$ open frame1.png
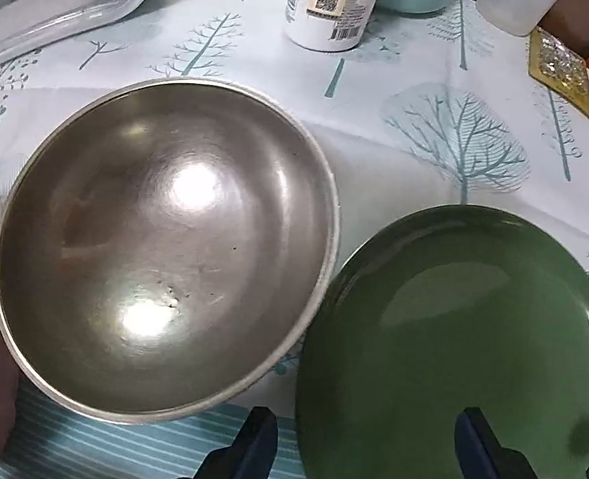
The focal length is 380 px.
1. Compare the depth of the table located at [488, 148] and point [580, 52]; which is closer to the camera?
The table located at [488, 148]
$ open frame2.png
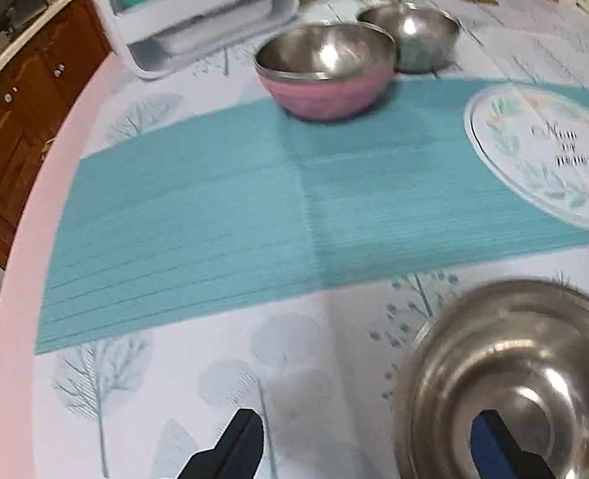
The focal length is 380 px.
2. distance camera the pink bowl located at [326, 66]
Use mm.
330 mm
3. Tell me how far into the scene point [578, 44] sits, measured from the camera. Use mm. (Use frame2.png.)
427 mm
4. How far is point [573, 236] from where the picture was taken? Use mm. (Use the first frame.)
189 mm
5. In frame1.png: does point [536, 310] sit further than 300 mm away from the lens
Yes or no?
No
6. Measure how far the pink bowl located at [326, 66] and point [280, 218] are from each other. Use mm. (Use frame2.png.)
160 mm
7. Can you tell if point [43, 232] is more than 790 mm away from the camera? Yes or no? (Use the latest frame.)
No
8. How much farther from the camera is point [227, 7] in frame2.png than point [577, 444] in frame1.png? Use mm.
286 mm
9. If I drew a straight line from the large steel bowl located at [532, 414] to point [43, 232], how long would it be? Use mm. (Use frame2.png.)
442 mm
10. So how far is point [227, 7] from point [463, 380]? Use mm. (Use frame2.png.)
482 mm
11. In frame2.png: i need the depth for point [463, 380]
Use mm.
175 mm
